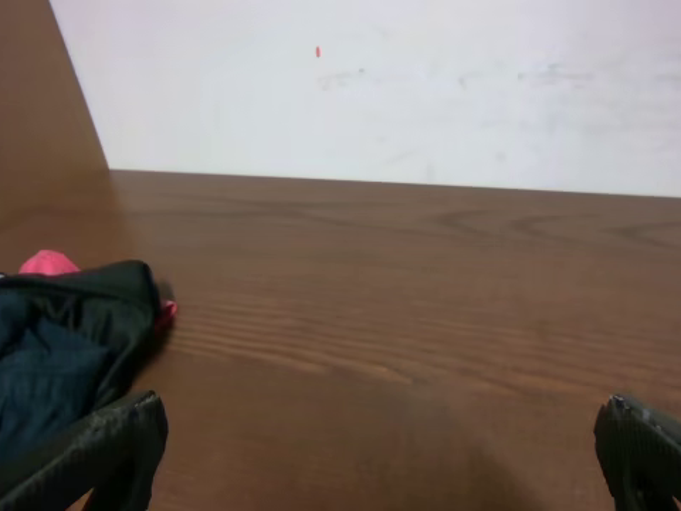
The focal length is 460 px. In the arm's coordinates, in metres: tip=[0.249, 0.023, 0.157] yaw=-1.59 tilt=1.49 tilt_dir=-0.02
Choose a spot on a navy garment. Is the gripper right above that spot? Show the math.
Navy garment: pixel (39, 338)
Spot straight below the gripper: below the image
Error right in the image: about -0.247 m
Error up in the image: about 0.180 m
Image right, in the arm's axes = (cos(yaw), sin(yaw)) = (cos(-1.59), sin(-1.59)) = (-0.019, -1.000)
Image up, in the arm's axes = (-sin(yaw), cos(yaw)) = (1.000, -0.019)
Move = error right * image right + error up * image up = -0.247 * (-0.019, -1.000) + 0.180 * (1.000, -0.019) = (0.185, 0.244) m
Goal = tip + move = (0.249, 0.023) + (0.185, 0.244) = (0.434, 0.267) m
Length of the move = sqrt(0.185^2 + 0.244^2) = 0.306 m
Lined up (within 0.02 m)? 0.306 >= 0.02, so no
